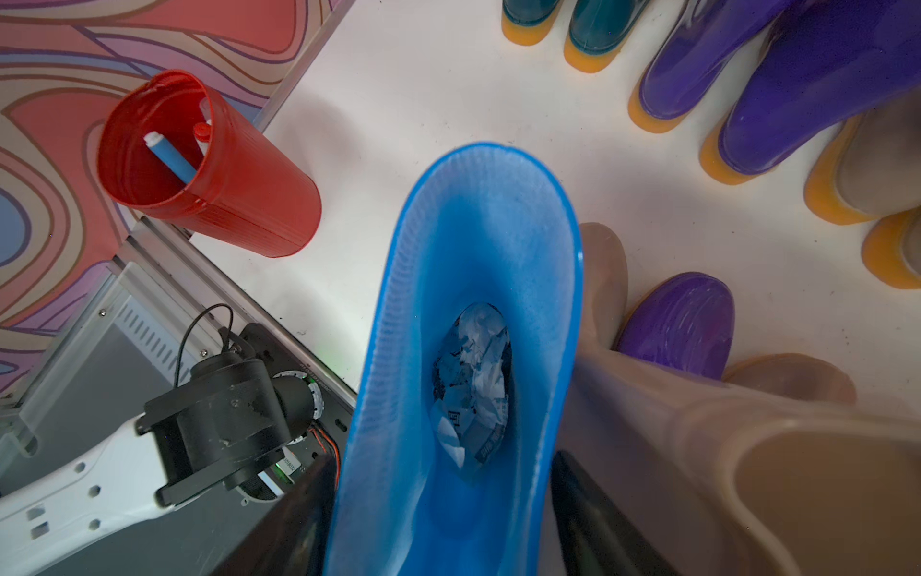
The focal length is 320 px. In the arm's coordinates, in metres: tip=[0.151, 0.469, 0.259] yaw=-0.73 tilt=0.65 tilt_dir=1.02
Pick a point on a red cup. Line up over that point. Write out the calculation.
Red cup: pixel (247, 200)
Going straight down, the gripper lands at: (478, 384)
Error right in the image ~ -0.193 m
Error up in the image ~ 0.149 m
Image right, in the arm's axes = (cos(yaw), sin(yaw)) = (cos(-0.73), sin(-0.73)) = (0.745, -0.667)
Image up, in the arm's axes = (-sin(yaw), cos(yaw)) = (0.667, 0.745)
Move = error right * image right + error up * image up = -0.193 * (0.745, -0.667) + 0.149 * (0.667, 0.745) = (-0.044, 0.240) m
Target = tip + move = (0.151, 0.469) + (-0.044, 0.240) = (0.107, 0.709) m
Distance to move = sqrt((-0.044)**2 + 0.240**2) = 0.244 m
Lined up to begin with (within 0.02 m)? 0.244 >= 0.02, so no
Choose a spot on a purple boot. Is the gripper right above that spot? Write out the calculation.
Purple boot: pixel (676, 332)
Going straight down, the gripper lands at: (478, 384)
Error right in the image ~ 0.166 m
Error up in the image ~ 0.048 m
Image right, in the arm's axes = (cos(yaw), sin(yaw)) = (cos(-0.73), sin(-0.73)) = (0.745, -0.667)
Image up, in the arm's axes = (-sin(yaw), cos(yaw)) = (0.667, 0.745)
Move = error right * image right + error up * image up = 0.166 * (0.745, -0.667) + 0.048 * (0.667, 0.745) = (0.156, -0.075) m
Target = tip + move = (0.151, 0.469) + (0.156, -0.075) = (0.307, 0.394) m
Distance to move = sqrt(0.156**2 + (-0.075)**2) = 0.173 m
Lined up (within 0.02 m)? 0.173 >= 0.02, so no
